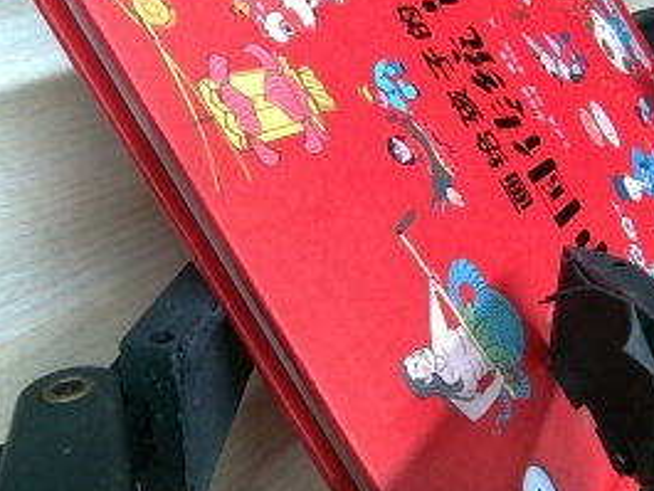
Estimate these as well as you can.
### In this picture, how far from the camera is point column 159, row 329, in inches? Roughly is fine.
Close to 3 in.

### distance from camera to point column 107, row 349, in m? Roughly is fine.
I'd estimate 0.12 m.

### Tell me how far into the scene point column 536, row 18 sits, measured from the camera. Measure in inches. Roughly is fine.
Approximately 7 in.

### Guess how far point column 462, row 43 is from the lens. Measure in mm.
Roughly 141 mm from the viewpoint.

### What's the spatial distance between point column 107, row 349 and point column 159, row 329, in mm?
roughly 52 mm

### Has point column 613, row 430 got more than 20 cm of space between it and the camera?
No.

